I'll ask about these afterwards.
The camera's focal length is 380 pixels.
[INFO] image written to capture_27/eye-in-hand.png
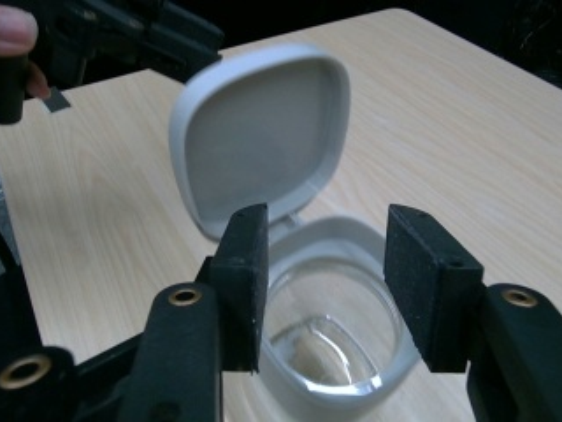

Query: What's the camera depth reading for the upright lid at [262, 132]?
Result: 15.6 cm.
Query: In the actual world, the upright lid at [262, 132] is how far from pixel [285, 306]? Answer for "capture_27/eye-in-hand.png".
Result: 14.5 cm.
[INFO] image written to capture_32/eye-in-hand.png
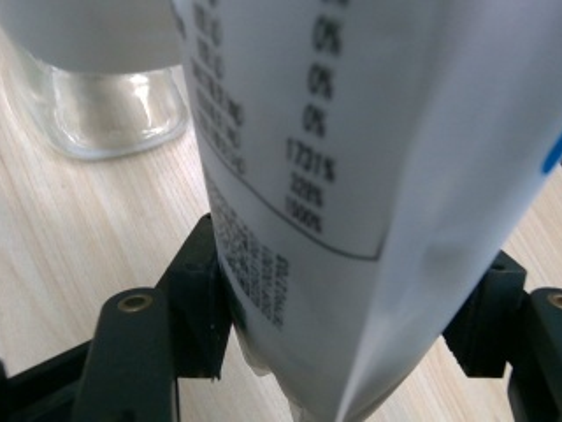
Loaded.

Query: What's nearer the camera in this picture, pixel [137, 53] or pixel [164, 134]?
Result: Pixel [137, 53].
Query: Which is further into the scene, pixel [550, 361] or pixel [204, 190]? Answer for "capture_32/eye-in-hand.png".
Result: Pixel [204, 190].
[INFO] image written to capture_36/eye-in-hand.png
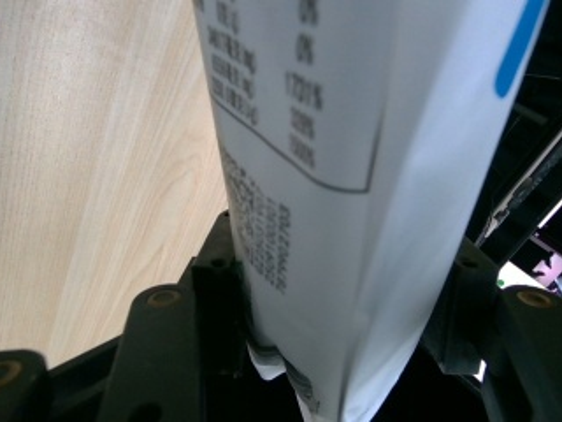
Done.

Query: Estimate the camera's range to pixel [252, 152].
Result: 5.8 cm.
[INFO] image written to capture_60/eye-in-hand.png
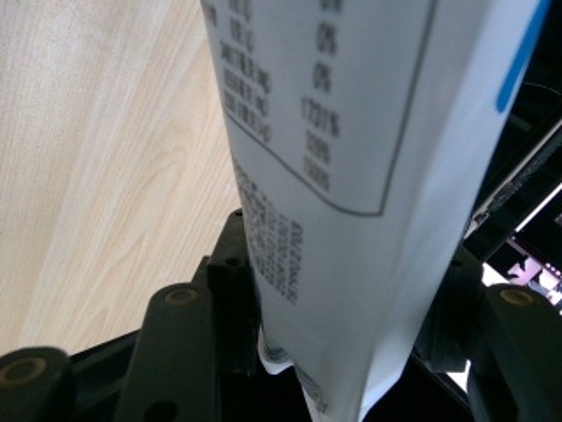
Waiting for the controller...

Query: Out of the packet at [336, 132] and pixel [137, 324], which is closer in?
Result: The packet at [336, 132].
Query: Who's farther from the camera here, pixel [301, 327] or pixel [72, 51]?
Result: Pixel [72, 51].
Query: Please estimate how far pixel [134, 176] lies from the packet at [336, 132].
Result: 23.4 cm.
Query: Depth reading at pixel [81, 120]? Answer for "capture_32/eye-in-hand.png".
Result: 18.8 cm.
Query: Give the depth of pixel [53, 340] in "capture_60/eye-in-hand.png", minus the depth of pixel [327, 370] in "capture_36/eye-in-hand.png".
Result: 24.4 cm.
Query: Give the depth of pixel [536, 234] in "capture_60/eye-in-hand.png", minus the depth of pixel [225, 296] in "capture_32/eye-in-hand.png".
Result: 130.2 cm.
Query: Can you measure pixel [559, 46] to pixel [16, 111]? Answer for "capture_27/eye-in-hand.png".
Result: 201.7 cm.
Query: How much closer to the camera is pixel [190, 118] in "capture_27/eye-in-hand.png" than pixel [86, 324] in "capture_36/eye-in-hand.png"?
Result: 17.1 cm.
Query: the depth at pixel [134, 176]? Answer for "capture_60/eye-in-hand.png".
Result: 25.4 cm.
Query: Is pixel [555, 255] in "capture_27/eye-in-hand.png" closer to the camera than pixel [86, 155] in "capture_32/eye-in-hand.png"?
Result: No.
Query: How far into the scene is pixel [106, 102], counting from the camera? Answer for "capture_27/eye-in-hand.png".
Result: 41.0 cm.
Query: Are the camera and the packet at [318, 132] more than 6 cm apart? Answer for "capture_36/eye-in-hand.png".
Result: No.
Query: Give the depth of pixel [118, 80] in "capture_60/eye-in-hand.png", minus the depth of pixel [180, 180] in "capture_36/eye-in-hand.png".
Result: -7.0 cm.
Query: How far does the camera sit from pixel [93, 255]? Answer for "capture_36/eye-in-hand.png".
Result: 25.8 cm.
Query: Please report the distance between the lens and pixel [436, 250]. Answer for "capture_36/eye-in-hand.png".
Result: 6.2 cm.
